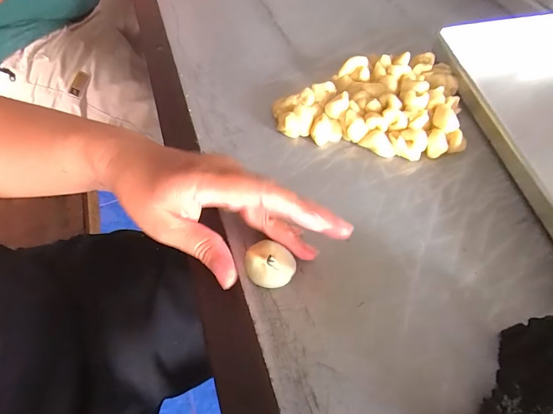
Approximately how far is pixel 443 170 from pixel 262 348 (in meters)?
0.24

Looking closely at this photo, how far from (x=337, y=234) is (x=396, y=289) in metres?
0.07

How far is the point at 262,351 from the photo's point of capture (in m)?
0.23

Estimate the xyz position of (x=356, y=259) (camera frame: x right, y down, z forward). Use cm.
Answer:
(6.7, 4.4, 26.7)

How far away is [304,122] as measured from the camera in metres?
0.34

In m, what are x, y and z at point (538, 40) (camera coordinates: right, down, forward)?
(0.333, -0.212, 0.407)

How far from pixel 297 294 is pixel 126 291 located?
0.22 m

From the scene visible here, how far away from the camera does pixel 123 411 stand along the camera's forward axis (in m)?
0.32

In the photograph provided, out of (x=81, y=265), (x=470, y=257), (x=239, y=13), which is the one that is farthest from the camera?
(x=239, y=13)

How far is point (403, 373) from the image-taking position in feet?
0.73

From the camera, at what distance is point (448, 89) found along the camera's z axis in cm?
36.4

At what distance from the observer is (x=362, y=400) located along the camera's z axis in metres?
0.21

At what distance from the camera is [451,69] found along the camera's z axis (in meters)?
0.36

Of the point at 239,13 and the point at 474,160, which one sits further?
the point at 239,13

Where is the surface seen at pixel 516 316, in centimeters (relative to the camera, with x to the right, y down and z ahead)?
(17.7, 8.1, 23.7)

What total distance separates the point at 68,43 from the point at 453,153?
0.73 metres

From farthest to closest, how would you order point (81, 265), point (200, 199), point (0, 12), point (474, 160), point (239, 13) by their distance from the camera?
point (0, 12) > point (239, 13) > point (81, 265) > point (474, 160) > point (200, 199)

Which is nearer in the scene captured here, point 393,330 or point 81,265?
point 393,330

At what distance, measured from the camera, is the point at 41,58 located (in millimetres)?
606

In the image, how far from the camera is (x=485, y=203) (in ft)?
0.96

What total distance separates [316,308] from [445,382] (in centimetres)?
9.8

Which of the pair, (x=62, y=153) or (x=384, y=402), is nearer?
(x=384, y=402)

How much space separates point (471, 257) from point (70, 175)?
0.33 m
